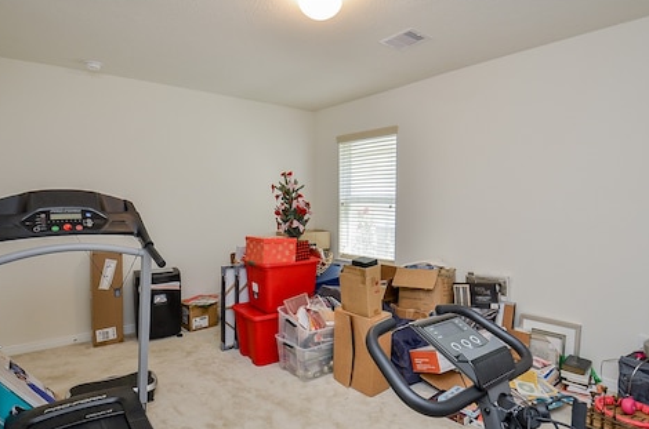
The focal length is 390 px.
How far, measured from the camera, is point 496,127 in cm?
336

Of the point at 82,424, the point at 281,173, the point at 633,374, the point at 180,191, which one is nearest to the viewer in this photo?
the point at 82,424

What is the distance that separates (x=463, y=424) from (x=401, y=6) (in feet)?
8.41

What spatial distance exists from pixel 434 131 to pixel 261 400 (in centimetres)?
283

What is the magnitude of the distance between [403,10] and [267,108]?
2.69 m

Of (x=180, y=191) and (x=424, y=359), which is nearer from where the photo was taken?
(x=424, y=359)

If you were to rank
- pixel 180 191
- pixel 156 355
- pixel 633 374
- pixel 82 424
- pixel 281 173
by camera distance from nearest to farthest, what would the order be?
pixel 82 424 < pixel 633 374 < pixel 156 355 < pixel 180 191 < pixel 281 173

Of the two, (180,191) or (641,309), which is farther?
(180,191)

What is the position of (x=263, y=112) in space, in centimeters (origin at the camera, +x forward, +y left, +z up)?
(489, 74, 123)

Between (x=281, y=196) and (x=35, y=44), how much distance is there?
7.23 ft

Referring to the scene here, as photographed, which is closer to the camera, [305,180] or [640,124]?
[640,124]

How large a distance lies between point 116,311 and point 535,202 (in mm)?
3812

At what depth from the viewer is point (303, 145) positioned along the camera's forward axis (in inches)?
207

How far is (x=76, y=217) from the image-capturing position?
1846mm

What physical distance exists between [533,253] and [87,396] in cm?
316

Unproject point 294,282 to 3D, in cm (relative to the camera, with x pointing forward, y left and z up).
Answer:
(338, 25, -59)

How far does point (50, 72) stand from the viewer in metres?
3.57

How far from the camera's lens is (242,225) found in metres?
4.74

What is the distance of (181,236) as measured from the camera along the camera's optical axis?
4270mm

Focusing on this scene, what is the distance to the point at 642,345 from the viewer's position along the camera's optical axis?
2545 mm

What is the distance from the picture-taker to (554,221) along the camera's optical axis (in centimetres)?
300

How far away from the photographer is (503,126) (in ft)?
10.9

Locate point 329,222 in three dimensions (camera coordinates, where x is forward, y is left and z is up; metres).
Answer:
(5.14, -0.07, -0.12)
